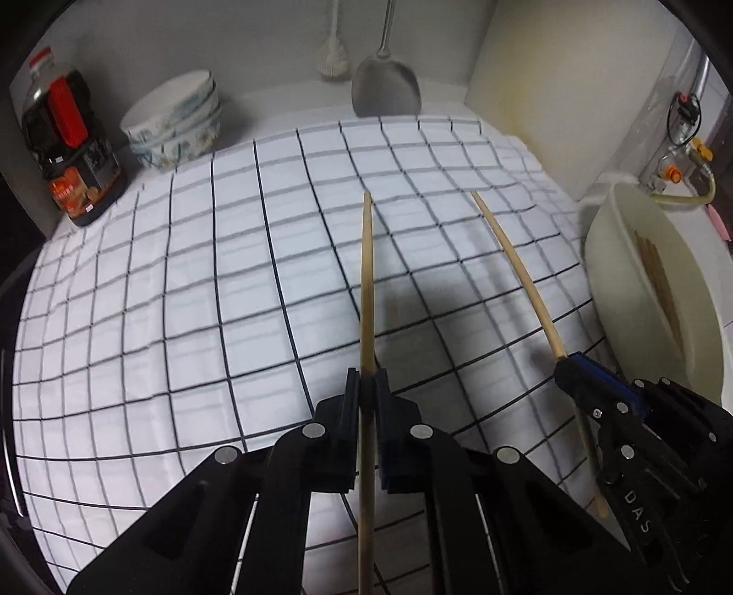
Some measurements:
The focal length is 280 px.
distance from camera to the checked cloth at [183, 298], in inches? 7.1 inches
Tell me how far into the scene the metal spatula at [387, 87] sits, measured from the camera. Measure in inches. 10.2 inches
Find the depth of the point at [201, 295]. Measure in inches. 7.2 inches
Tell me the distance from the viewpoint to the wooden chopstick at [368, 275]. Measure in inches. 6.2 inches
Distance from the wooden chopstick at [368, 275] to the checked cloth at [183, 298], in inches? 5.5 inches
